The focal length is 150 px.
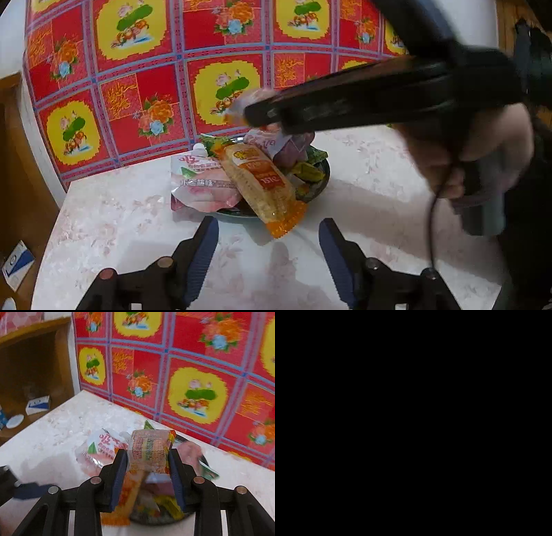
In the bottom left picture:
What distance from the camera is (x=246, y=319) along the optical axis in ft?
0.401

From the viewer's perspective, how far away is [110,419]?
12.56 inches

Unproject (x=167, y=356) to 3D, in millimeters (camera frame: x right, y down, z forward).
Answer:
(53, -122, 239)

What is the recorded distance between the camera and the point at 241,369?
17.4 cm

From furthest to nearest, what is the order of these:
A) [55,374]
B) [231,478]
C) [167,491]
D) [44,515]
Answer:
[55,374] → [231,478] → [167,491] → [44,515]

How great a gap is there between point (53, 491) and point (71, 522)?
0.426 ft

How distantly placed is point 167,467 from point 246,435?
0.715 feet

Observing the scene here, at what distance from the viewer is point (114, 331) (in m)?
0.264

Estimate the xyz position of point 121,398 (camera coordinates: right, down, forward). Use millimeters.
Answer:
(-41, -66, 365)

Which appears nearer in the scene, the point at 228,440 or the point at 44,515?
the point at 44,515

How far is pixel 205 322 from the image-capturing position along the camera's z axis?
165mm

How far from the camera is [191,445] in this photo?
17.7cm

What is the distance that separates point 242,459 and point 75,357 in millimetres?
516

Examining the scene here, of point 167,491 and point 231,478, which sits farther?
point 231,478

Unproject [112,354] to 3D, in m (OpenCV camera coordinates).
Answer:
(-0.062, -0.159, 0.306)

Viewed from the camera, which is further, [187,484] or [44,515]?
[187,484]

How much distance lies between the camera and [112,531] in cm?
14.1

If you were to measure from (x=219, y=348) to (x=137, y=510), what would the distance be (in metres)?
0.263

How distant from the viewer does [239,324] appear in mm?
135

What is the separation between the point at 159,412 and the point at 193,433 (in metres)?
0.089

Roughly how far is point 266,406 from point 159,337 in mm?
230

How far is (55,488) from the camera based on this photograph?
0.070m

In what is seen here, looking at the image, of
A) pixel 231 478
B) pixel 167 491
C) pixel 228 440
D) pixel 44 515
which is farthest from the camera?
pixel 228 440
